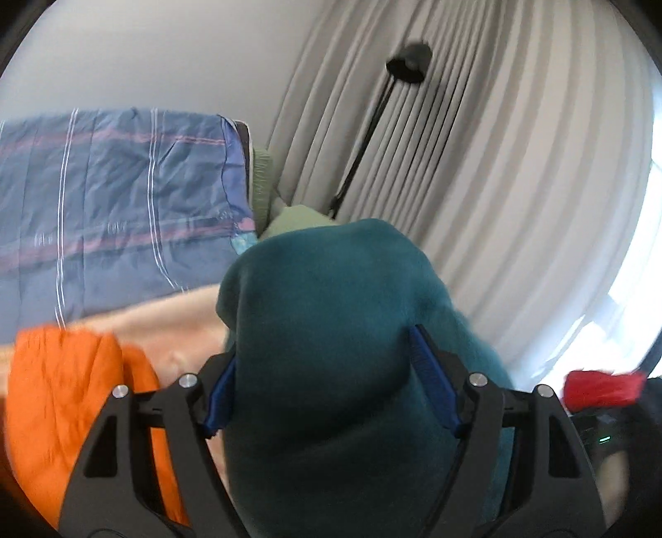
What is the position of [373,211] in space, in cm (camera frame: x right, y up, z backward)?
(16.7, 20.6, -94.1)

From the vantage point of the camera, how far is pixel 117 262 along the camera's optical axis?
52.1 centimetres

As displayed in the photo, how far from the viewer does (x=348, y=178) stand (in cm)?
98.7

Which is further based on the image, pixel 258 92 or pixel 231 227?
pixel 258 92

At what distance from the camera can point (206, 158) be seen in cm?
75.2

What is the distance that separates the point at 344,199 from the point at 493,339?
2.651 ft

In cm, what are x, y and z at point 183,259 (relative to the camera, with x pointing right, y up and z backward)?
(-43.4, 2.0, -67.3)

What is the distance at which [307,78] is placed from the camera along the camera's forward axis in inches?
39.34

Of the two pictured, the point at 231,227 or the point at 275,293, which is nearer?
the point at 275,293

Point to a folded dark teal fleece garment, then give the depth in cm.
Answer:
[331, 352], 10.1 cm

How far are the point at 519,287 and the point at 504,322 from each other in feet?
0.461

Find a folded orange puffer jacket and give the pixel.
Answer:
(70,406)

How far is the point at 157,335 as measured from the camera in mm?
368

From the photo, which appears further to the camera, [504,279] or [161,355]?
[504,279]

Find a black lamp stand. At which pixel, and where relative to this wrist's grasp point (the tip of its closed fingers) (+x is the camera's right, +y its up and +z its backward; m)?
(372, 116), offset (0.170, 0.621, -0.738)

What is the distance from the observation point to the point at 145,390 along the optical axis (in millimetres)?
232

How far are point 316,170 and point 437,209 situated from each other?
1.815 ft

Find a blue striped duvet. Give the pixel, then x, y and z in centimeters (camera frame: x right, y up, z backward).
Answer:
(116, 207), at (-61.4, 16.9, -53.0)

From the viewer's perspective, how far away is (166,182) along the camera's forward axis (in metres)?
0.654

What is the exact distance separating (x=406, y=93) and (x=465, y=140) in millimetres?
276

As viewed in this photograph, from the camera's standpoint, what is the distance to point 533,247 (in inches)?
25.28
